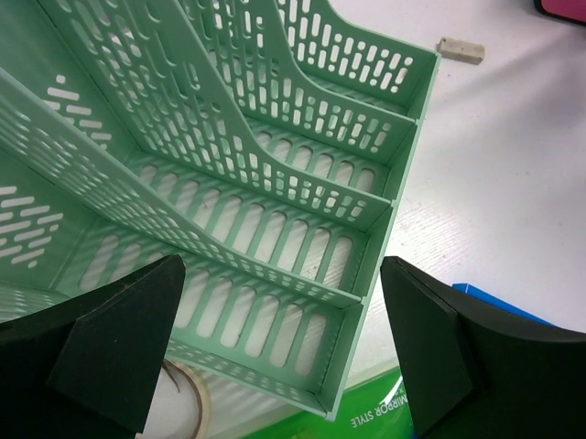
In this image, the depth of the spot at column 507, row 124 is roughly 41 centimetres.
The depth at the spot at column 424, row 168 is 39 centimetres.
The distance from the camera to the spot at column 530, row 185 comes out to 39 centimetres.
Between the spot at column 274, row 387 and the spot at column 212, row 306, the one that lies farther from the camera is the spot at column 212, row 306.
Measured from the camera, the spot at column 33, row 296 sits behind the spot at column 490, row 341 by 18 centimetres.
